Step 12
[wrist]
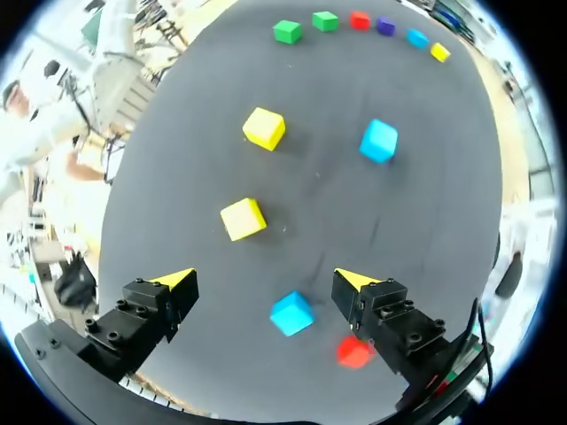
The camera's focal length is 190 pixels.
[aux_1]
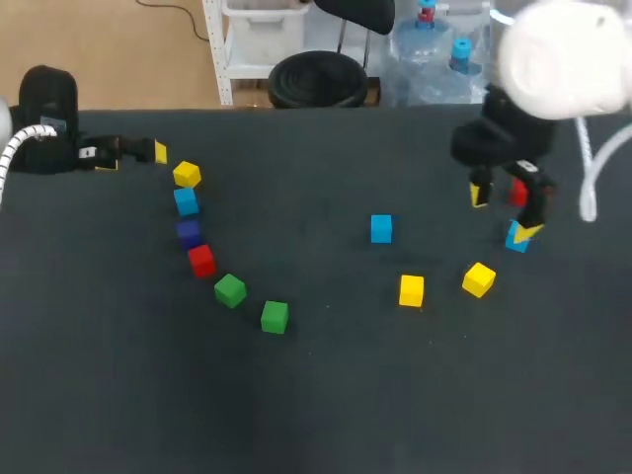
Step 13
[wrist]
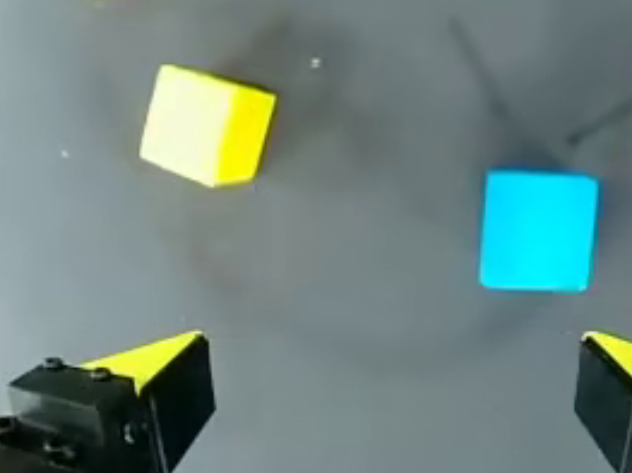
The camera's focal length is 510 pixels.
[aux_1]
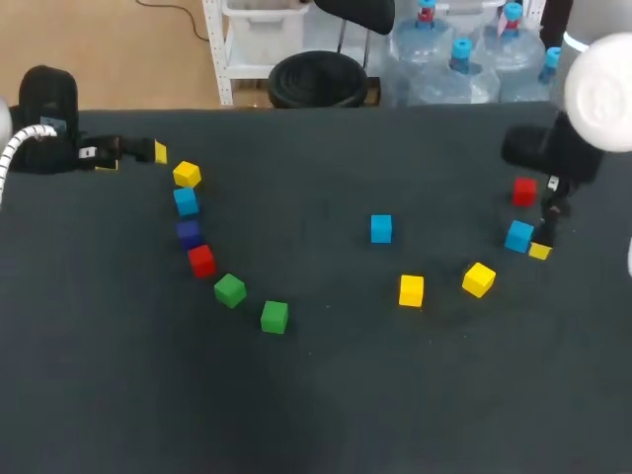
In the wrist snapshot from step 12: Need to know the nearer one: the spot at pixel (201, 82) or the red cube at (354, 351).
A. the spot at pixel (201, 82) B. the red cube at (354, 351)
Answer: B
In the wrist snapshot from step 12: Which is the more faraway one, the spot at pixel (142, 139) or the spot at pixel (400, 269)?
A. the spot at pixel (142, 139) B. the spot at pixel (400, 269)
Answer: A
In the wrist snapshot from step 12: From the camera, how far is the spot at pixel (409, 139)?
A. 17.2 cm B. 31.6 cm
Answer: A
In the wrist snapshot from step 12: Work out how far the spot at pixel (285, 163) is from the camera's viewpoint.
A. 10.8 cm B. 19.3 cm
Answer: B
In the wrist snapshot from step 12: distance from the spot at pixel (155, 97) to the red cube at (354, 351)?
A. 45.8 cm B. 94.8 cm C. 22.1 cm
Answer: A
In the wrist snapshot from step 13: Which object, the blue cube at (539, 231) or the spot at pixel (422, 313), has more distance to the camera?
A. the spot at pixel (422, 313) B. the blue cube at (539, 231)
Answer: A
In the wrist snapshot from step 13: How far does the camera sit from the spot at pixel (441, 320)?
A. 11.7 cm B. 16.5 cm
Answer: B
